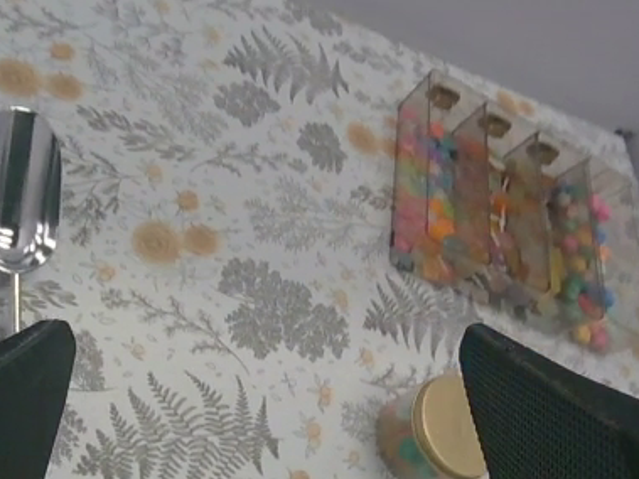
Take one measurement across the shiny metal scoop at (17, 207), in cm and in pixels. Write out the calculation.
True size: about 12.8 cm
Edge pixels: (11, 294), (24, 108)
Apparent size = sqrt((24 - 11)^2 + (294 - 108)^2) = 186 px
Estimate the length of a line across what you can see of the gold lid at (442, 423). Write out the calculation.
True size: about 7.5 cm
Edge pixels: (432, 382), (457, 478)
Apparent size = sqrt((457 - 432)^2 + (478 - 382)^2) = 99 px
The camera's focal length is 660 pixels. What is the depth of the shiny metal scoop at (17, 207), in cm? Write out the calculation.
Distance from the camera = focal length * true size / apparent size = 660 * 12.8 / 186 = 45.4 cm
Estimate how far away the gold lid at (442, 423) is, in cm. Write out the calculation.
Distance from the camera = focal length * true size / apparent size = 660 * 7.5 / 99 = 50.0 cm
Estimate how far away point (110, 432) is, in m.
0.46
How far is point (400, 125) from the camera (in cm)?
75.2
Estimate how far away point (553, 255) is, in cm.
78.9
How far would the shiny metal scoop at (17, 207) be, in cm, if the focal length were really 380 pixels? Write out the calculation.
Distance from the camera = focal length * true size / apparent size = 380 * 12.8 / 186 = 26.2 cm
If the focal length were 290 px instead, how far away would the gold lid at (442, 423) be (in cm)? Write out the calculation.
Distance from the camera = focal length * true size / apparent size = 290 * 7.5 / 99 = 22.0 cm
